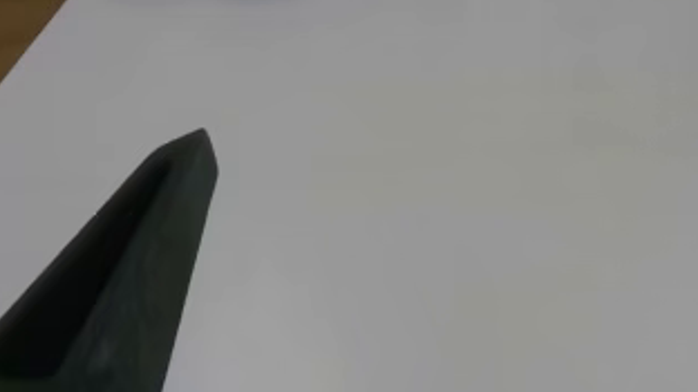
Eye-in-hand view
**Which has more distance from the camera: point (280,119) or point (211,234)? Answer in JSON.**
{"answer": "point (280,119)"}

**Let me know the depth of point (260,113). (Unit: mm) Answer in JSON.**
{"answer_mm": 379}

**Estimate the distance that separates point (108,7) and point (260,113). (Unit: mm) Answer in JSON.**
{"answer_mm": 164}

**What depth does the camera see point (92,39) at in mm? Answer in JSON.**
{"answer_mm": 450}

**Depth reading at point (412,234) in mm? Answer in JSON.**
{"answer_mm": 304}

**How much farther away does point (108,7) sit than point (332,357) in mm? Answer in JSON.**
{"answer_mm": 214}

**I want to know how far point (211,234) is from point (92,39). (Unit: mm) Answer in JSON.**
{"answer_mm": 196}

